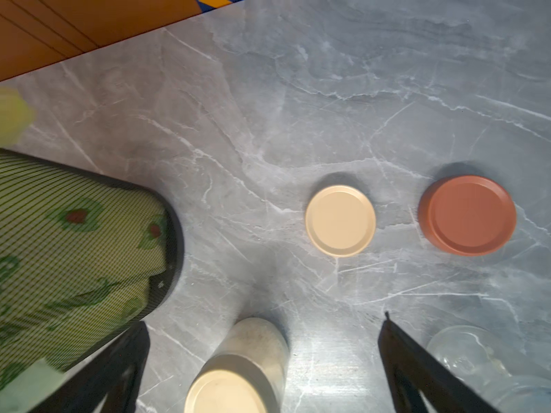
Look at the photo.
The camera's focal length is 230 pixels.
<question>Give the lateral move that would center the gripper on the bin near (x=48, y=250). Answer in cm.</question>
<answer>My estimate is 16.0 cm left.</answer>
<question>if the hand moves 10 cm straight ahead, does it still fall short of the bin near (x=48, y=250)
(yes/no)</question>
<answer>no</answer>
